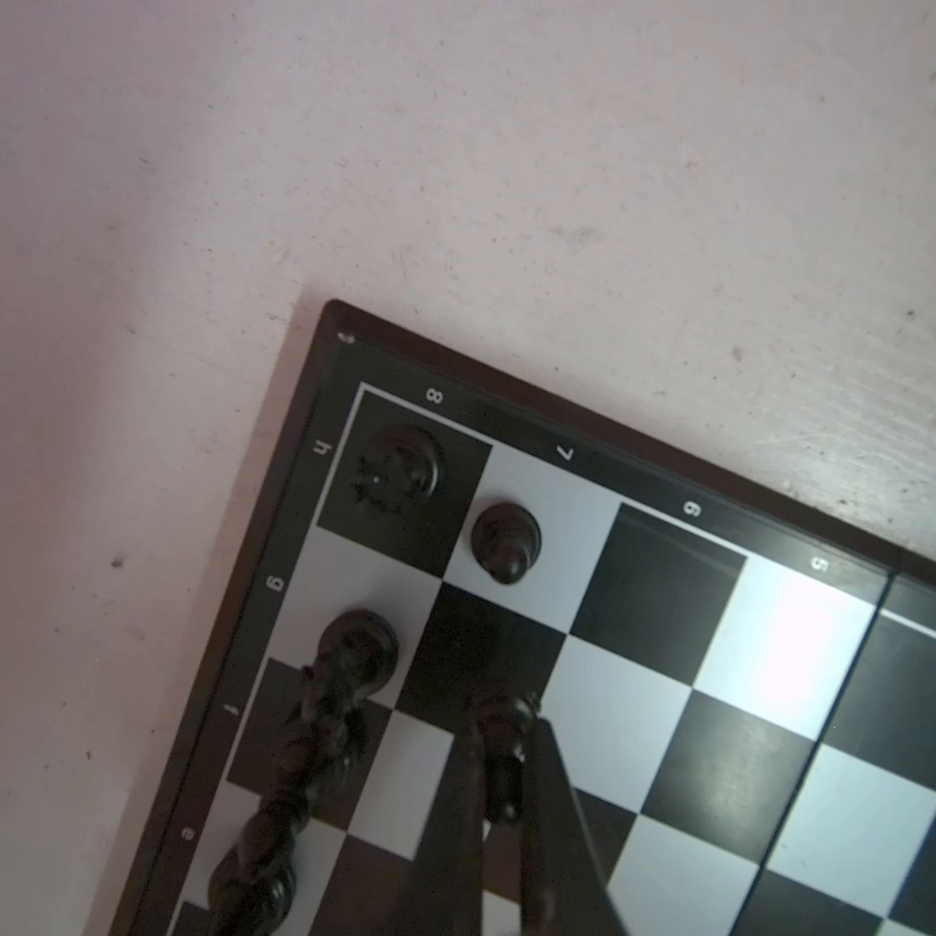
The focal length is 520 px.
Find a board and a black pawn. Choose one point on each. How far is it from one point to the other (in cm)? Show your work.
Board: pixel (855, 749), depth ≈ 12.4 cm
Black pawn: pixel (506, 531), depth ≈ 11.3 cm
Difference in the image plane ≈ 9.6 cm
Depth difference = 12.4 − 11.3 = 1.1 cm
Distance = √(difference in the image plane² + depth difference²) = √(9.6² + 1.1²) = 9.7 cm
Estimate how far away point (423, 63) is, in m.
0.13
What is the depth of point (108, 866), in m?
0.15
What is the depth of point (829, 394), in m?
0.13
